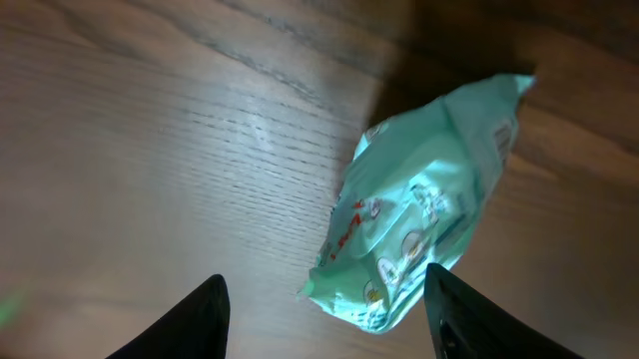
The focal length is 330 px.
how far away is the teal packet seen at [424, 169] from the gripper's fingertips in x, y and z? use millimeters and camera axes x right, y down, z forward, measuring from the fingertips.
(36, -38, 13)
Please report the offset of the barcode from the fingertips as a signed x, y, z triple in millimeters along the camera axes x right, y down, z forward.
(64, -50, 15)
